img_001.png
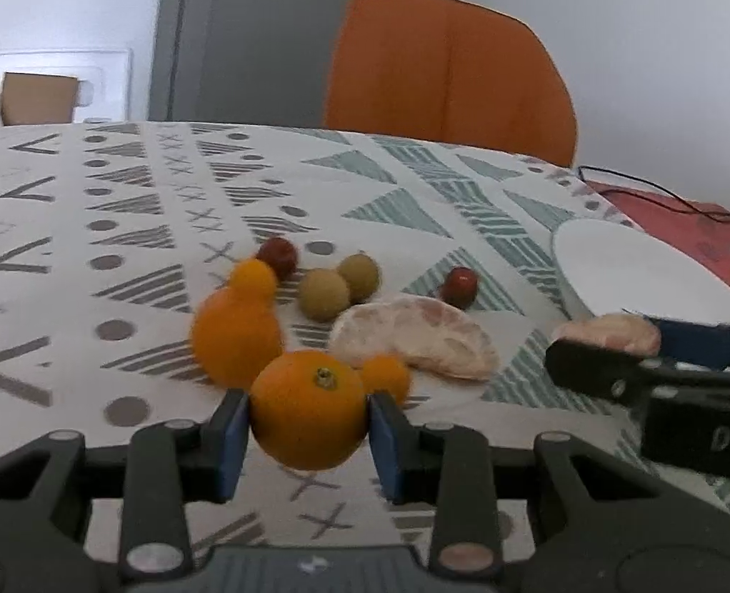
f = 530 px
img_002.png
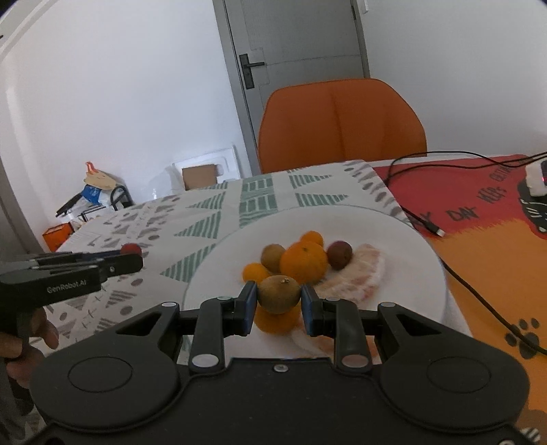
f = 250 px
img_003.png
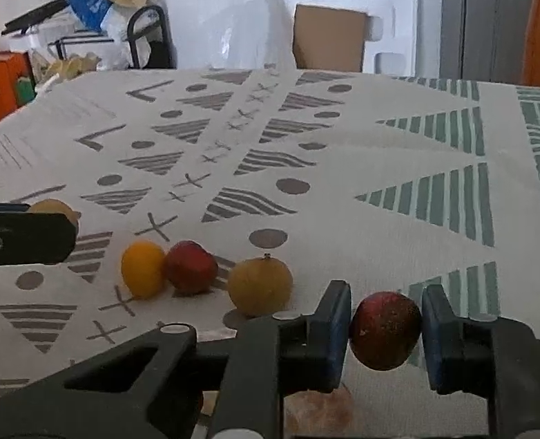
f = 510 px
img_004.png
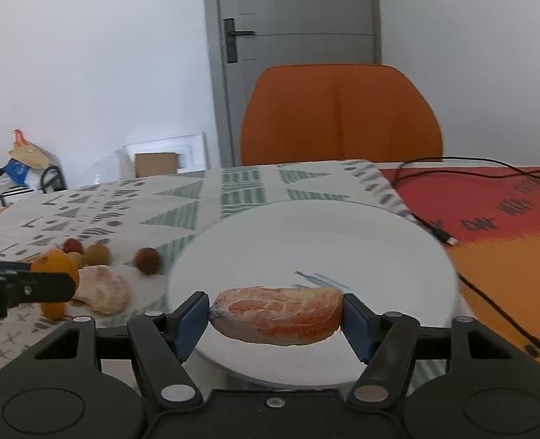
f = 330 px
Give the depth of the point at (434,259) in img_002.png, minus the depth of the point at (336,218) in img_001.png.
-185 millimetres

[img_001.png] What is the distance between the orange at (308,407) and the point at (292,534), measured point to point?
Around 65 millimetres

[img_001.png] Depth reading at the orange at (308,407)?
Around 139 millimetres

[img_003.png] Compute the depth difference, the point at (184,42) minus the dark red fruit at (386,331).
Around 1711 millimetres

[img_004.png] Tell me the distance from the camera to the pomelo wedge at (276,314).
Around 117 millimetres

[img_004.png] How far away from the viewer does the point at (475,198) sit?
Around 390 millimetres

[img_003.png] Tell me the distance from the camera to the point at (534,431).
Around 55 millimetres

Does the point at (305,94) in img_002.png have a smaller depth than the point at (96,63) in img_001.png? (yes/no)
Yes

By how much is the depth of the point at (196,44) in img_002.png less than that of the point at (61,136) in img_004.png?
364 millimetres

